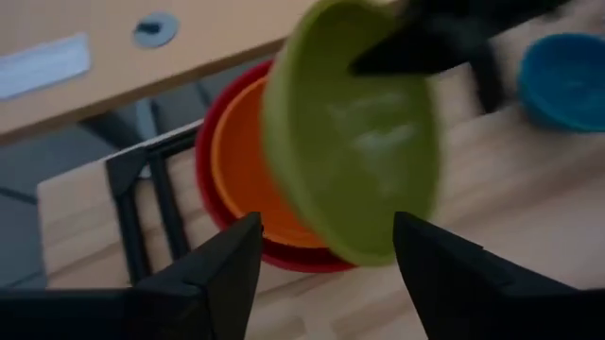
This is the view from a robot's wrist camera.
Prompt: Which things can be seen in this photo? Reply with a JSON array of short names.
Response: ["yellow-green bowl", "orange bowl", "red bowl", "blue bowl", "black gripper fingers", "wooden surface"]

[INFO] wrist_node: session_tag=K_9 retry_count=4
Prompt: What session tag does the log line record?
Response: K_9

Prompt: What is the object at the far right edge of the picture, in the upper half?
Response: A blue bowl

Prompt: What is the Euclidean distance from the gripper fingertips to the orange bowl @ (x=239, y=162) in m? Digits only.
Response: 0.261

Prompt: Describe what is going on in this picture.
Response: A yellow-green bowl is tilted on its side above an orange bowl and a red bowl that are nested together on a light wooden surface. Dark gripper fingers reach in from the bottom edge, and another dark, blurry object is near the upper right. A blue bowl sits off to the right side.

